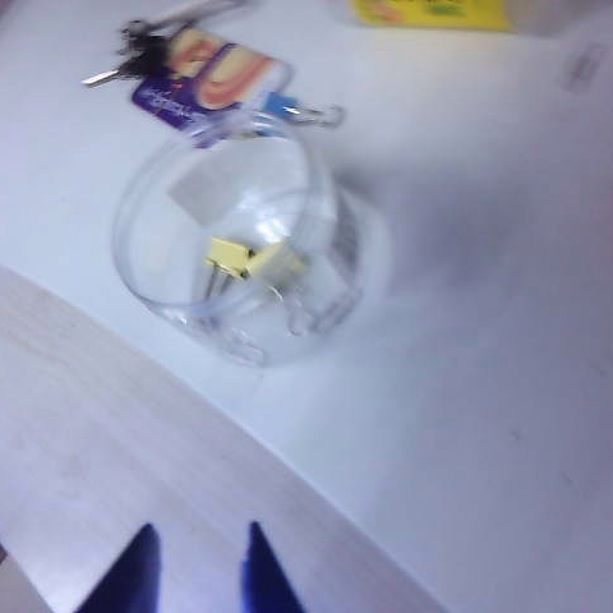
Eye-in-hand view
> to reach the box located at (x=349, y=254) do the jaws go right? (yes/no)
Yes
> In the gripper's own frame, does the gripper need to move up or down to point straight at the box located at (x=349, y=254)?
Down
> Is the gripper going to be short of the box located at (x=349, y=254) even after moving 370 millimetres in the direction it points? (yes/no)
No
